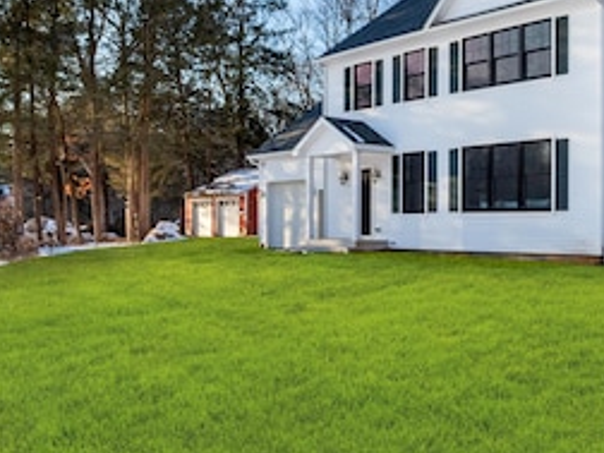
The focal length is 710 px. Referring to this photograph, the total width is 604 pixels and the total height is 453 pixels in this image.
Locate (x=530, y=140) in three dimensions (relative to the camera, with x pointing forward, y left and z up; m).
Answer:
(12.83, -4.33, 1.64)

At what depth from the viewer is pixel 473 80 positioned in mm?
14218

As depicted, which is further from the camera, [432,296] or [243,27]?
[243,27]

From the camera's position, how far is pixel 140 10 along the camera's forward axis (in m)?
26.2

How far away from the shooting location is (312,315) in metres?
8.08

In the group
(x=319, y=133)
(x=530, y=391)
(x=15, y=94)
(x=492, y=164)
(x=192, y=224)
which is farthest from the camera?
(x=192, y=224)

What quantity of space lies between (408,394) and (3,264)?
54.0ft

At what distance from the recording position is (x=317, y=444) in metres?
4.04

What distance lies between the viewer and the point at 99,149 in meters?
26.6

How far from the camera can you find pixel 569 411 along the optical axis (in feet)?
13.8

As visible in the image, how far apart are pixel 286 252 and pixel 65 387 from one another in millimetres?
11781

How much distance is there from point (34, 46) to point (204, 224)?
9.91 meters

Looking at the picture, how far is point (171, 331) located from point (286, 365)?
2164mm

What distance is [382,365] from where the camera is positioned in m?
5.61

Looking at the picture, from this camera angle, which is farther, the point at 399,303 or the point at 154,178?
the point at 154,178

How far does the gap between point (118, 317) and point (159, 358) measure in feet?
8.08

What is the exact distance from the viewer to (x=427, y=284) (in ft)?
32.2

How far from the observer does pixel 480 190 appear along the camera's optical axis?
548 inches

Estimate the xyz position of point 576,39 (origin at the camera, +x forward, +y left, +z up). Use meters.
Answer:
(12.03, -4.93, 3.39)

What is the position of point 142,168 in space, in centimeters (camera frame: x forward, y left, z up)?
(2692, 527, 202)

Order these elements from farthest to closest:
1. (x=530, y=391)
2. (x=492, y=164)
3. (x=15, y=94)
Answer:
(x=15, y=94)
(x=492, y=164)
(x=530, y=391)

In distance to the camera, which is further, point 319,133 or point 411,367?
point 319,133

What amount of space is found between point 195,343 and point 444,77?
32.2 ft
